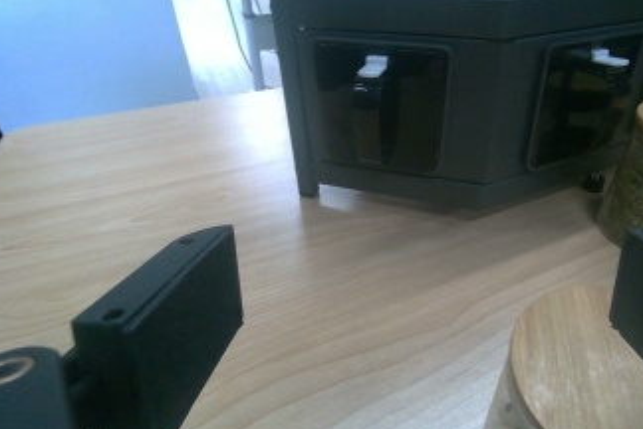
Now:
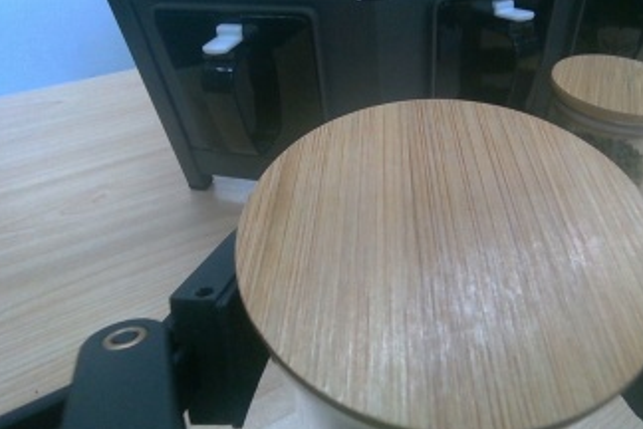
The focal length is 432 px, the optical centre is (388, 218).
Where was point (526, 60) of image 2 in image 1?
[621, 98]
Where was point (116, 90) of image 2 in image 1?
[222, 111]
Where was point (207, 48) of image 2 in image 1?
[361, 72]
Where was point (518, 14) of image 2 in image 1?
[615, 61]
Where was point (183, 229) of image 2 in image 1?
[299, 228]
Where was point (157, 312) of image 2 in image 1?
[286, 294]
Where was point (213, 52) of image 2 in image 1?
[367, 76]
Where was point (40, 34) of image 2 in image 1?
[115, 66]
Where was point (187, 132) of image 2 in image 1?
[311, 145]
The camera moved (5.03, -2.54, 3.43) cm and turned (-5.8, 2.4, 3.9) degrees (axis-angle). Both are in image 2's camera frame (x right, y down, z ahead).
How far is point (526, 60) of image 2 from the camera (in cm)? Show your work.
Same point in image 1: (621, 98)
Lens distortion: small
Without the rotation = (621, 98) rotated by (5.8, -2.4, -3.9) degrees = (596, 37)
Parallax in x = 596 − 526 = 70 px
Pixels from centre = 596 − 388 = 208 px
Depth = (focal length × move right − pixels from centre × move ahead) / parallax = (432 × 5.03 − 208 × 3.43) / 70 = (2172.96 − 713.44) / 70 = 1459.52 / 70 = 20.9 cm
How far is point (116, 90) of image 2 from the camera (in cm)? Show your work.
Same point in image 1: (222, 111)
Lens distortion: small
Without the rotation = (222, 111) rotated by (5.8, -2.4, -3.9) degrees = (187, 74)
Parallax in x = 187 − 116 = 71 px
Pixels from centre = 187 − 388 = -201 px
Depth = (focal length × move right − pixels from centre × move ahead) / parallax = (432 × 5.03 − (-201) × 3.43) / 71 = (2172.96 − (-689.43)) / 71 = 2862.39 / 71 = 40.3 cm
